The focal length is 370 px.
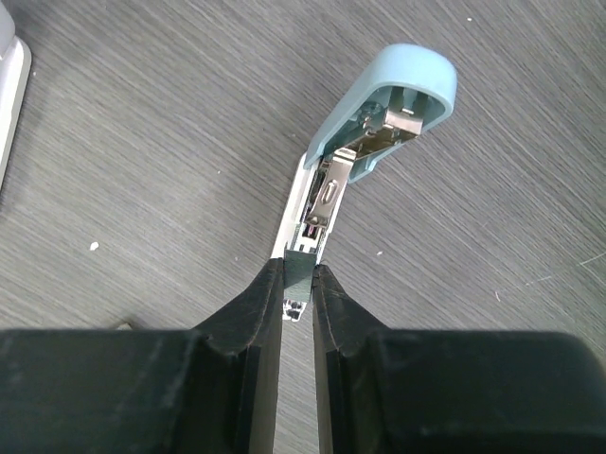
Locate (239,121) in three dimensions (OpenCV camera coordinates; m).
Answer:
(-0.038, -0.060, 0.213)

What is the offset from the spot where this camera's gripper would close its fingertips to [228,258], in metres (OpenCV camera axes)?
(-0.044, 0.002, 0.078)

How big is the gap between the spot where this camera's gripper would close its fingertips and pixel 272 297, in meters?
0.046

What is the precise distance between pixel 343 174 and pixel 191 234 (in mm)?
99

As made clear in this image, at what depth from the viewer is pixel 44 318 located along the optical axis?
8.54 inches

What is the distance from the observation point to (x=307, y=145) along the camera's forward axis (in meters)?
0.221

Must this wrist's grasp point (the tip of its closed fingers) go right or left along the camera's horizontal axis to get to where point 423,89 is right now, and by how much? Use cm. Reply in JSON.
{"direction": "right", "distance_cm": 3.9}

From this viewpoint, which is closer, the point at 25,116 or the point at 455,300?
the point at 25,116

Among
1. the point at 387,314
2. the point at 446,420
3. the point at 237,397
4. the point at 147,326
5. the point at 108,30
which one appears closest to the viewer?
the point at 446,420

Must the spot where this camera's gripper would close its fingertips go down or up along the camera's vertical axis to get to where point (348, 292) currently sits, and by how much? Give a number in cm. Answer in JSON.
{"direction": "down", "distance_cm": 2.5}

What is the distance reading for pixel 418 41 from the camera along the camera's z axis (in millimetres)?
220

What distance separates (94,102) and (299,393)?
8.62 inches

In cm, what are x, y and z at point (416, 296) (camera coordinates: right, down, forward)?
(7.6, 4.7, 25.1)

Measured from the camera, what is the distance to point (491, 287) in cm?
25.8

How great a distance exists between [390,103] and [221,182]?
0.126 metres

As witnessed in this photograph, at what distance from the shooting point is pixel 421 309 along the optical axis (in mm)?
254

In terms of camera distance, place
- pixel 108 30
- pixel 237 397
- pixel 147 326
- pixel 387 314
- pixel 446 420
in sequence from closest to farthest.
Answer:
pixel 446 420
pixel 237 397
pixel 108 30
pixel 147 326
pixel 387 314

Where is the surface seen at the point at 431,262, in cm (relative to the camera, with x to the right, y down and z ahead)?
(8.5, 2.4, 24.8)

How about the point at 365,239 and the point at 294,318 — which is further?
the point at 365,239

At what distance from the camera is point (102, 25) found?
0.194 meters

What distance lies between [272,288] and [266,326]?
2.9cm

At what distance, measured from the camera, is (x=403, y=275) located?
0.809 feet

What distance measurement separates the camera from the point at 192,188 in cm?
21.6

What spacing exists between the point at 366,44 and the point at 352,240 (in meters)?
0.118

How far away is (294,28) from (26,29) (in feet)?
0.456

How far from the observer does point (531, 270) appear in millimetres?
261

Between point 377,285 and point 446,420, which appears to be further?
point 377,285
